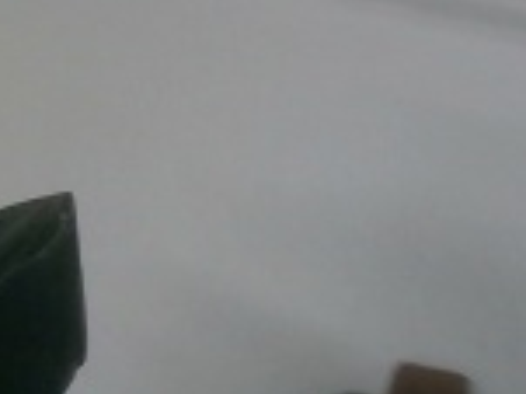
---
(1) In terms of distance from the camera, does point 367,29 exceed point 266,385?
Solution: Yep.
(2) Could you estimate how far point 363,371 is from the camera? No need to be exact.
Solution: Approx. 0.15 m.
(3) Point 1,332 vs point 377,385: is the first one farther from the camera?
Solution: Nope.
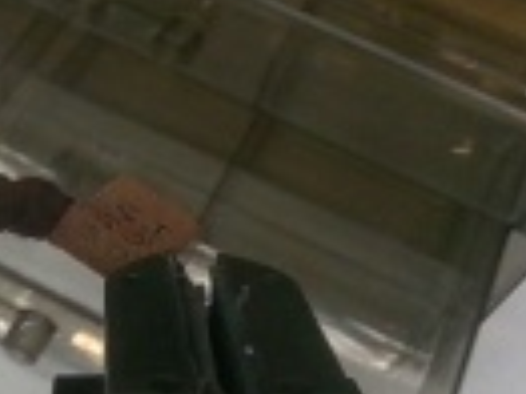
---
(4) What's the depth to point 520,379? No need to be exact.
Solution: Approx. 0.29 m.
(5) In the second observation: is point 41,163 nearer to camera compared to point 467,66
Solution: Nope.
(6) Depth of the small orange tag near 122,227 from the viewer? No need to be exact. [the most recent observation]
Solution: Approx. 0.13 m.
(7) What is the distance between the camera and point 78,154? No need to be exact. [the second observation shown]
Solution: Approx. 0.28 m.
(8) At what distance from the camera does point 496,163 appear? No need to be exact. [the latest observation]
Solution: Approx. 0.22 m.
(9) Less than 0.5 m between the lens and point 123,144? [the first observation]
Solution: Yep.
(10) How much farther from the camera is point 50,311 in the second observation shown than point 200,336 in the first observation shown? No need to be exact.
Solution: 0.03 m.
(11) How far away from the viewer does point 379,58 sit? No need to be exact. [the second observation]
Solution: Approx. 0.21 m.
